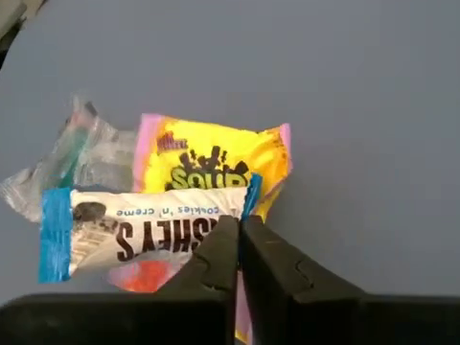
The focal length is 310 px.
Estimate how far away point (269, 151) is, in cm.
11.7
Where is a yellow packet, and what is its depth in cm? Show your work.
Location: (195, 154)
Edge pixels: (134, 160), (288, 172)
Apparent size = √((288 - 134)² + (172 - 160)²) = 154 px
True size ≈ 6.6 cm
Distance from the camera = focal length × true size / apparent size = 310 × 6.6 / 154 = 13.3 cm
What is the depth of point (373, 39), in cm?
16.0
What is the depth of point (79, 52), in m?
0.25
